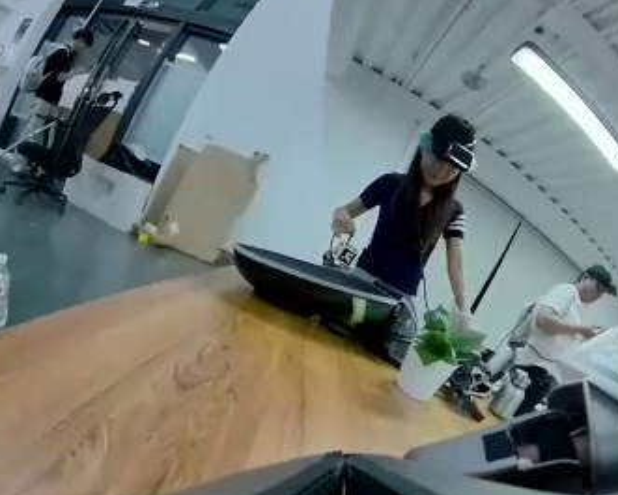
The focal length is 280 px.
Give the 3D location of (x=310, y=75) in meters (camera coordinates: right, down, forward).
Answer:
(-0.013, -1.941, 3.080)

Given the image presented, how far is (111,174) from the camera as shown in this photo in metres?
2.733

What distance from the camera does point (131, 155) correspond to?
3.048 m

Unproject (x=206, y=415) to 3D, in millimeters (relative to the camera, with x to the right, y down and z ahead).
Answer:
(-99, 150, 225)

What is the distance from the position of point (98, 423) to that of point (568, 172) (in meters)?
3.770

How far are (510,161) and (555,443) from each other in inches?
151.85

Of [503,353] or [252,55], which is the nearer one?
[503,353]

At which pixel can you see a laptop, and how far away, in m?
[316, 281], 0.607 m

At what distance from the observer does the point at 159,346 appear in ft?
0.992

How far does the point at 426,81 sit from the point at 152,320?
3.262 m

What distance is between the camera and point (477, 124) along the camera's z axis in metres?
2.781

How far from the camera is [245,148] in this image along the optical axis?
312.5cm

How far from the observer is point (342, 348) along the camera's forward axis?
60.0 cm

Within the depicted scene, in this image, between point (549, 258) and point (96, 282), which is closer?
point (96, 282)

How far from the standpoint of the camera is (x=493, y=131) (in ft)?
8.834

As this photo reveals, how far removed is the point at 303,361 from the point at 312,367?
18 mm

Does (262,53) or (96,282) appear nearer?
(96,282)

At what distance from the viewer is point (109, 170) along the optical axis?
2731 millimetres
